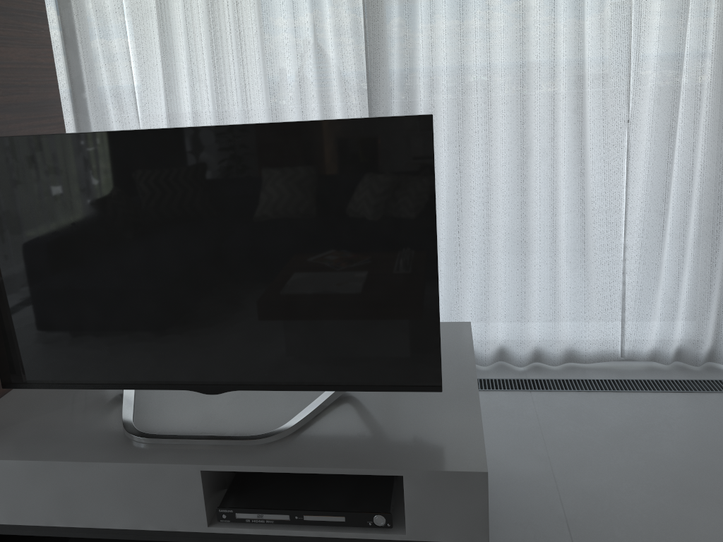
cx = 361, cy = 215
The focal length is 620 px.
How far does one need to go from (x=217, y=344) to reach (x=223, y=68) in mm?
1581

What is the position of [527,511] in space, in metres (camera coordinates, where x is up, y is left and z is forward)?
(-0.95, -0.53, 1.99)

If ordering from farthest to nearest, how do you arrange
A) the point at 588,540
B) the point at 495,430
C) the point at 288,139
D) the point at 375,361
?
the point at 495,430 → the point at 588,540 → the point at 375,361 → the point at 288,139

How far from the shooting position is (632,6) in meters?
2.55

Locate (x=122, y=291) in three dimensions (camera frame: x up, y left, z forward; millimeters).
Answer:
(-200, 629, 1642)

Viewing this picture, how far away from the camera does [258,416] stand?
66.5 inches

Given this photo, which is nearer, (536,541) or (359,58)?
(536,541)

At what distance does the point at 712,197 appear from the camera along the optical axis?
2.67 metres

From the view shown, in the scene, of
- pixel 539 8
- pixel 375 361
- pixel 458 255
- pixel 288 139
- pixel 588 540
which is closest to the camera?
pixel 288 139

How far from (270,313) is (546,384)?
1.67 meters

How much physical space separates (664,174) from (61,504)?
2471mm

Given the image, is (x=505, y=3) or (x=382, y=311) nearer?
(x=382, y=311)

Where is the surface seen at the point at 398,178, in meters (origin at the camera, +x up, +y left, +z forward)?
(0.09, -0.09, 1.48)

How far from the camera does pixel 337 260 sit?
1549 mm

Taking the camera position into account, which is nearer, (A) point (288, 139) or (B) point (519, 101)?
(A) point (288, 139)

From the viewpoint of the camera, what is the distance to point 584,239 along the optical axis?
108 inches

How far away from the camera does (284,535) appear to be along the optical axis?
59.2 inches

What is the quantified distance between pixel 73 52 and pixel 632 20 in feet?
8.18

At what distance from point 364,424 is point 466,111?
154cm

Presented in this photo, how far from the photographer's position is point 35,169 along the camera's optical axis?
1595 mm

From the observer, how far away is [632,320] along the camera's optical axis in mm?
2845

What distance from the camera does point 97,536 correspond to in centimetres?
157

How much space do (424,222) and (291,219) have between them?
33 cm
